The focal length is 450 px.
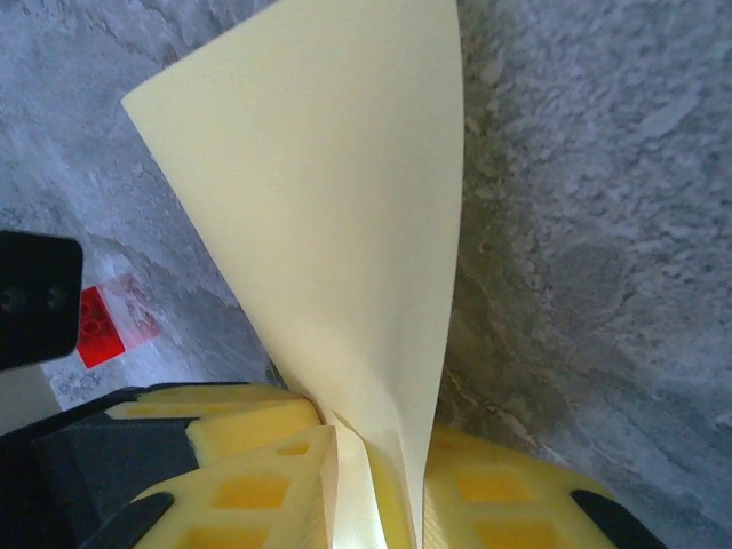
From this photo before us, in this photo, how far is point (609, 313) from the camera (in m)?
0.06

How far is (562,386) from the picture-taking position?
7.4 cm

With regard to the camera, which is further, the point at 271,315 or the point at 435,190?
the point at 271,315

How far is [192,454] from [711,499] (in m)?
0.11

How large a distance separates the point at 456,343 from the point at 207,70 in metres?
0.09

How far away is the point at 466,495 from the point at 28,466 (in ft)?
0.40

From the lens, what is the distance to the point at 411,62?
68mm

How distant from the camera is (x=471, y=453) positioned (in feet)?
0.24

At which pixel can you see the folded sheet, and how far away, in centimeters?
(343, 172), 8.5 centimeters

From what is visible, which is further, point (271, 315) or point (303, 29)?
point (271, 315)

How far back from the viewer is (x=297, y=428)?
0.13 meters

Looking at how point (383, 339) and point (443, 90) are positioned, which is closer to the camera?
point (443, 90)

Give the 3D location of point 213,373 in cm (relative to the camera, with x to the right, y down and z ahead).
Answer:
(-7.6, 4.8, 21.9)

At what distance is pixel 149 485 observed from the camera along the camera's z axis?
11.7 cm

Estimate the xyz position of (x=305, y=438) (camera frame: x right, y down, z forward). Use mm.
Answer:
(-11, 30, 83)

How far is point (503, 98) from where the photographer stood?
6.2 centimetres

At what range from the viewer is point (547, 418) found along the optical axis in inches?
3.10

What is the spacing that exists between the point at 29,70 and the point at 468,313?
0.30 metres
